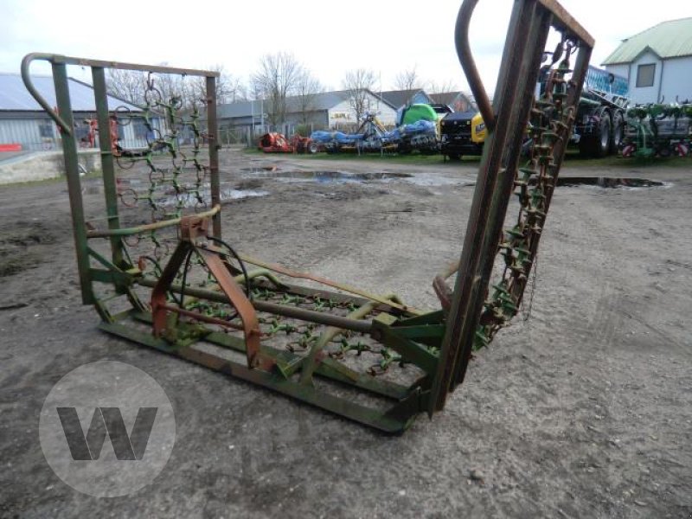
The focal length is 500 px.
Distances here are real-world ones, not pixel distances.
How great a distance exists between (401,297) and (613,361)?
5.46ft

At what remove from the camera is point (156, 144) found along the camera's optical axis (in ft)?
12.4

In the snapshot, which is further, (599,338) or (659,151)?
(659,151)

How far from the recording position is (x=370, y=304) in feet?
10.5

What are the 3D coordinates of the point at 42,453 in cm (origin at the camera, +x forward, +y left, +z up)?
(223, 136, -87)

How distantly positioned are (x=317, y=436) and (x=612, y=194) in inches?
343

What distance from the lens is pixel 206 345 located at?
3281 millimetres

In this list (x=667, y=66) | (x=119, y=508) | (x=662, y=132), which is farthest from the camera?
(x=667, y=66)

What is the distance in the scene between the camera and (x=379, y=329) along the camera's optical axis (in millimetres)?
2371

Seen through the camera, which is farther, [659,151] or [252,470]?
[659,151]

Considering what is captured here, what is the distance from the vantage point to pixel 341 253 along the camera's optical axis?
5.66m

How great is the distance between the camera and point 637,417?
240cm

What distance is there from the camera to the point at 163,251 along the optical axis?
6.01 meters

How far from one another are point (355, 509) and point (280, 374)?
0.96 metres

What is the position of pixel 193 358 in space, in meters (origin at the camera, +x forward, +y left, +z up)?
(3.00, 0.93, -0.60)

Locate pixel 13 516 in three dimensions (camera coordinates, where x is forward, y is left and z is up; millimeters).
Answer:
(1874, 1259, -974)

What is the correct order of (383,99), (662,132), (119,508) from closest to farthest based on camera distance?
(119,508) → (662,132) → (383,99)

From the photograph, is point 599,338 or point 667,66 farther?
point 667,66

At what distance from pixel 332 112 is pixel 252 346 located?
54292 millimetres

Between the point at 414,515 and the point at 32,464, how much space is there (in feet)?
5.42

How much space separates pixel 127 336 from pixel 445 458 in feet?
7.44

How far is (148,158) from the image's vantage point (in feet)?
12.5

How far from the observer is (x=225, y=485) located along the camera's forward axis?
201cm
